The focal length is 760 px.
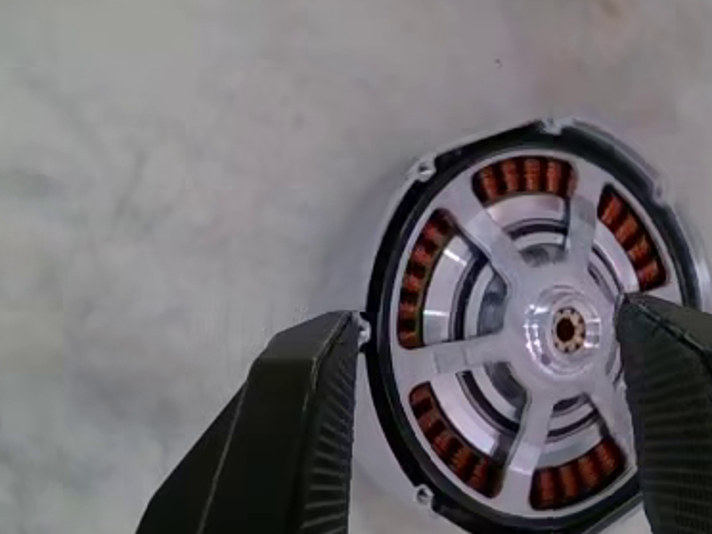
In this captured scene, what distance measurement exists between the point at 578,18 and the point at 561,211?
0.07 meters

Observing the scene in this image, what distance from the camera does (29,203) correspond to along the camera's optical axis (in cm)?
15.0

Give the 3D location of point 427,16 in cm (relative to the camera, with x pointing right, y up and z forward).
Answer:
(1.8, 6.2, 18.7)

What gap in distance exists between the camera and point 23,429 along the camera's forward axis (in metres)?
0.15

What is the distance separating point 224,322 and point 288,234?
0.02m

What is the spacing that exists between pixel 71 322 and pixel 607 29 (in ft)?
0.52

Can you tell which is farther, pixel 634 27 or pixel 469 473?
pixel 634 27

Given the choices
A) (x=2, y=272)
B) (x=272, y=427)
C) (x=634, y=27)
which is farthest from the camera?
(x=634, y=27)

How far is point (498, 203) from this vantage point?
0.533 ft

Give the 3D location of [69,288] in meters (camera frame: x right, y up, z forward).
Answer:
(-0.055, -0.004, 0.152)

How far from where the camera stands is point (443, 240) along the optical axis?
15.5cm

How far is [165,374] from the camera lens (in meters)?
0.16

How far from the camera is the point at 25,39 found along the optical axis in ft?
0.50

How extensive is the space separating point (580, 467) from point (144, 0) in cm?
13.7

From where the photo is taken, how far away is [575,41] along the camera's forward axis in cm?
20.4

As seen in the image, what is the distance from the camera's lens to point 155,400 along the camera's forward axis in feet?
0.51

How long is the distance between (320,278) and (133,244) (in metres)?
0.04

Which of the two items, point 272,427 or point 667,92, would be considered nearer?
point 272,427

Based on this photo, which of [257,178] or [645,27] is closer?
[257,178]

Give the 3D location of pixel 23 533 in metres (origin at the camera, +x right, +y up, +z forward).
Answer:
(-0.062, -0.050, 0.144)

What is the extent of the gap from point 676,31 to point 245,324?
0.15 m

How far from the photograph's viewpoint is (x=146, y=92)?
0.16 meters

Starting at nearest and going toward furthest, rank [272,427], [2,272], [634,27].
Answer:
[272,427], [2,272], [634,27]
